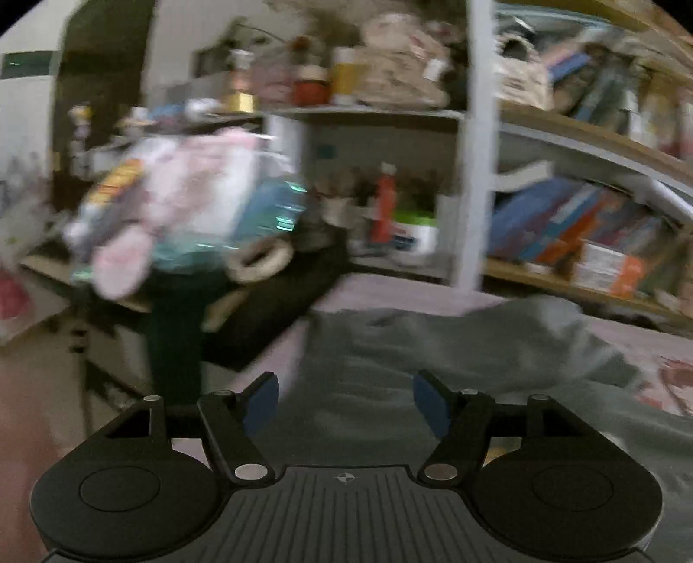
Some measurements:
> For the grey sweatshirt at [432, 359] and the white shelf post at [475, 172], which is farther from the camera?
the white shelf post
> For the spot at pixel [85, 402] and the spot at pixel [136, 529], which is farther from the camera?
the spot at pixel [85, 402]
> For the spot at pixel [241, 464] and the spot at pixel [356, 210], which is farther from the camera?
the spot at pixel [356, 210]
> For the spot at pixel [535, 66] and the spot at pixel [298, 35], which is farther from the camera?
the spot at pixel [298, 35]
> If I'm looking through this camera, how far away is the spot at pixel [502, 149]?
61.7 centimetres
